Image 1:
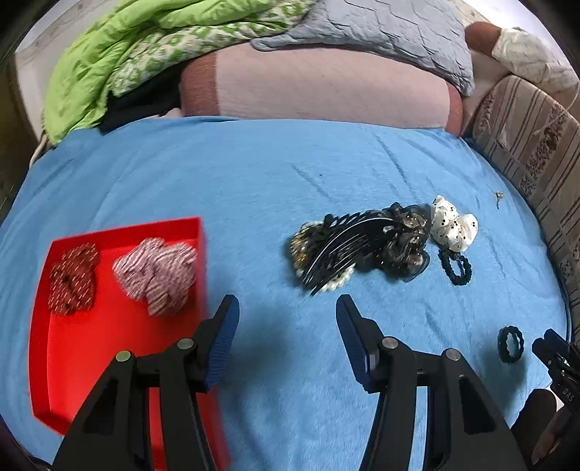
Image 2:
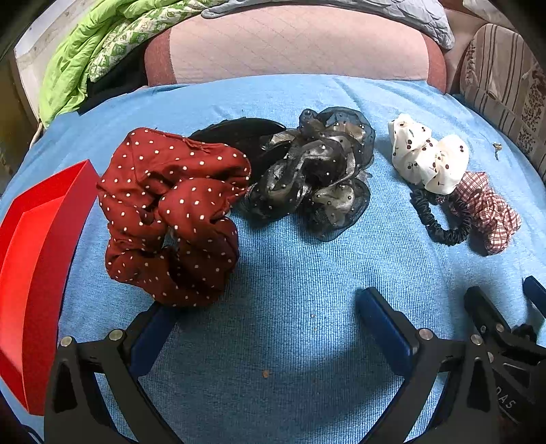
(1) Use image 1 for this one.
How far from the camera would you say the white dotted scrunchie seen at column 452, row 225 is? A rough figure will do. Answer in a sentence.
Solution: I'd estimate 23cm.
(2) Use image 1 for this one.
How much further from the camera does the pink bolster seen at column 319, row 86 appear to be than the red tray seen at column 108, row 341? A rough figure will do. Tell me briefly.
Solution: 25cm.
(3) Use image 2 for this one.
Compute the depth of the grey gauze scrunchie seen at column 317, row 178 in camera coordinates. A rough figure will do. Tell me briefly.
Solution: 10cm.
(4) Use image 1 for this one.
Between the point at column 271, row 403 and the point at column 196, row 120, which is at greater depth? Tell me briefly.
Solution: Probably the point at column 196, row 120.
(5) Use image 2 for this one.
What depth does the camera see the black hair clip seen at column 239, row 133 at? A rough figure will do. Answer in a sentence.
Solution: Its depth is about 10cm.
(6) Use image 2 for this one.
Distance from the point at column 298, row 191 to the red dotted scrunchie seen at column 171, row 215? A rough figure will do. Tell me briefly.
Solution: About 6cm apart.
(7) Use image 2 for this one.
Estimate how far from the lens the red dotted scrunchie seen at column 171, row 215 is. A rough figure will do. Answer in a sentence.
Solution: The depth is 8cm.
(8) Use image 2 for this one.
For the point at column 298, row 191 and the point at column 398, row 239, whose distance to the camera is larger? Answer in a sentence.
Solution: I'd go with the point at column 398, row 239.
